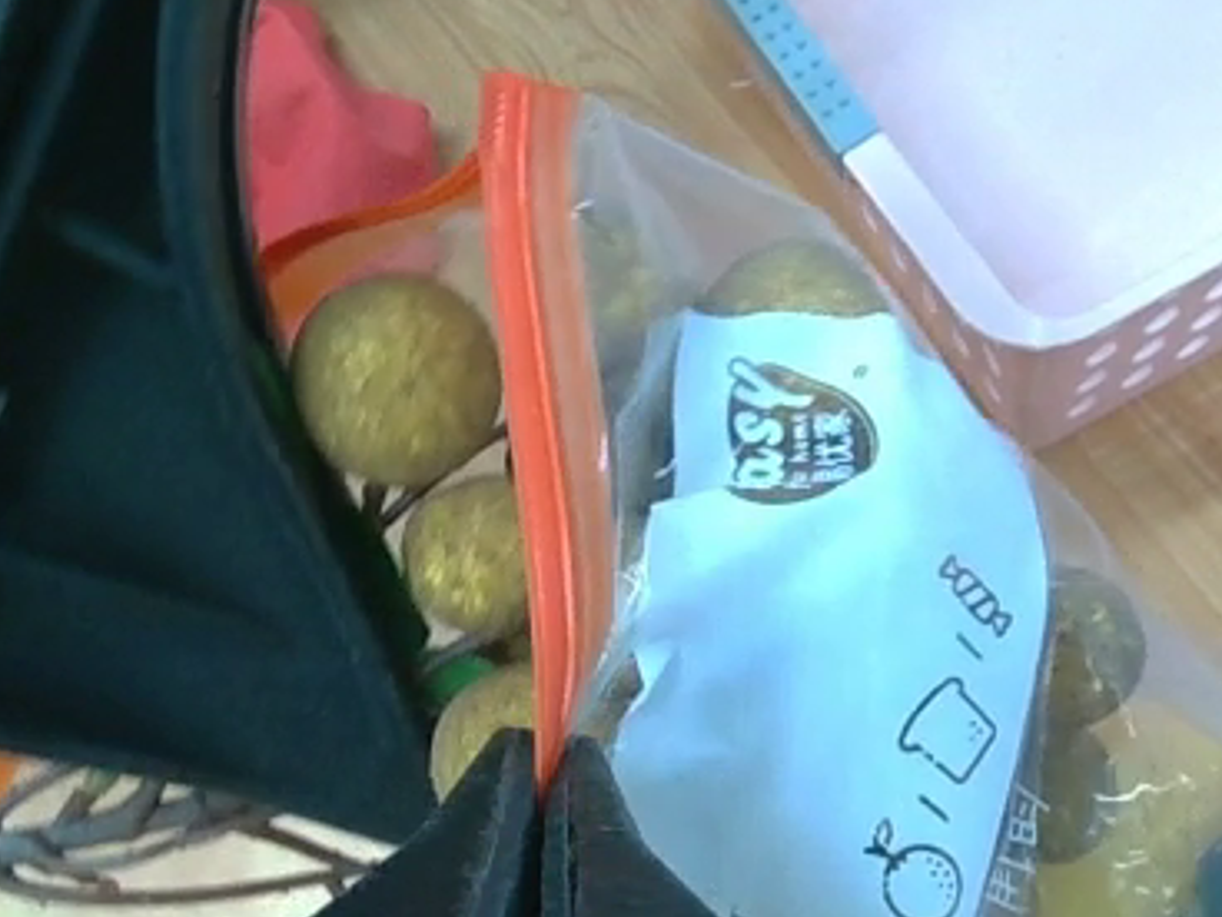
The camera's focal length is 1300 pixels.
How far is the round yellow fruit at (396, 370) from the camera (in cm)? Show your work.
Actual size ≈ 2.6 cm
Opposite edges: (396, 277), (396, 486)
Size in the image = 486 - 277 = 209 px
Distance = focal length × actual size / size in the image = 1300 × 2.6 / 209 = 16.2 cm
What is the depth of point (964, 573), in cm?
15.4
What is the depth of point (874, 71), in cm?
37.8
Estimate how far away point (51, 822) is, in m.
0.192
